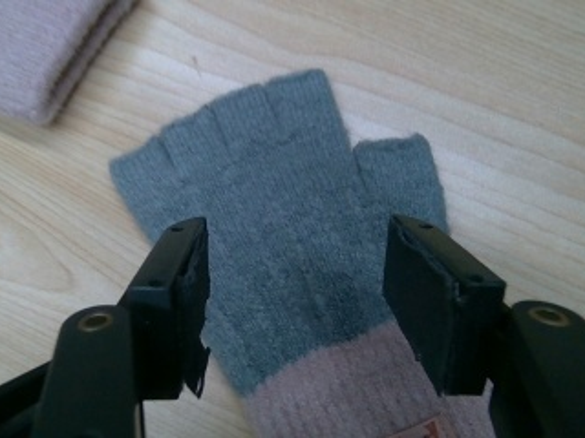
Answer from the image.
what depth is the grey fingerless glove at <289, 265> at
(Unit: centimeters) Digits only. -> 14.2
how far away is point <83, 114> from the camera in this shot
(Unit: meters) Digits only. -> 0.158
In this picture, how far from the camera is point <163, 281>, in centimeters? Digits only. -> 6.8
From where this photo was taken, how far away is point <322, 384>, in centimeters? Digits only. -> 13.4
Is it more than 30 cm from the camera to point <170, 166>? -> no
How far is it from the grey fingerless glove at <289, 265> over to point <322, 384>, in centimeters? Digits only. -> 4.1
